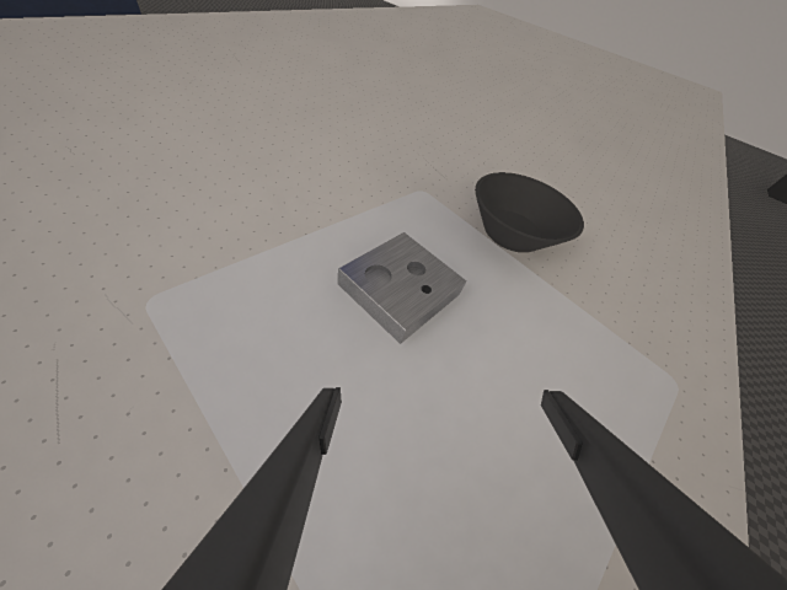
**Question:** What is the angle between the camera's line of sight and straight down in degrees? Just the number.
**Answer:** 40

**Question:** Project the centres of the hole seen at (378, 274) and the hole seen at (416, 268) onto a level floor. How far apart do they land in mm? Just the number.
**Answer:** 32

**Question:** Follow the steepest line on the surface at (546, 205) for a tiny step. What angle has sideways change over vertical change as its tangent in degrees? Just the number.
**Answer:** 34

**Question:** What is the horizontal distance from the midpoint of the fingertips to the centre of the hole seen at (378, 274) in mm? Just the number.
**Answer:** 122

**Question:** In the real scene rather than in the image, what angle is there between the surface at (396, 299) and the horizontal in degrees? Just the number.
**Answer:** 0

